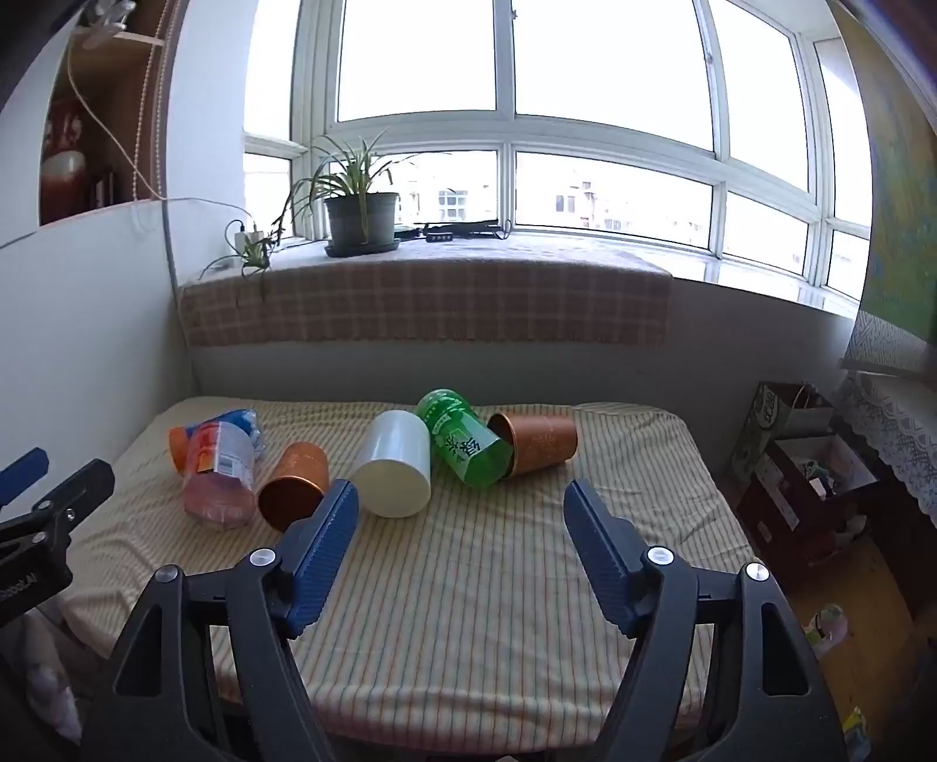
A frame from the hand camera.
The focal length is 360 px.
Where is the white cup located with respect to the camera? Answer as x, y, z in m, with axes x right, y down, z forward.
Answer:
(-0.059, 0.062, 0.298)
Give the 3D coordinates of the green bottle relative to the camera origin, in m, with the axis convention x right, y down, z forward.
Answer:
(0.014, 0.059, 0.332)
